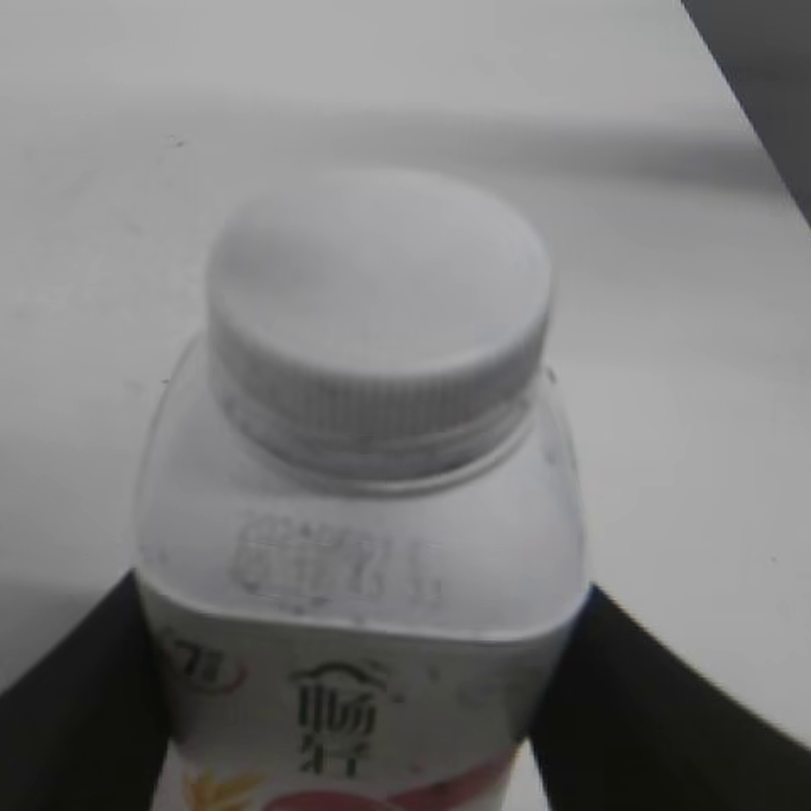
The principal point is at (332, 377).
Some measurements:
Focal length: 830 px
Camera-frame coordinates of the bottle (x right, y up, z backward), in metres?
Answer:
(0.003, -0.020, -0.087)
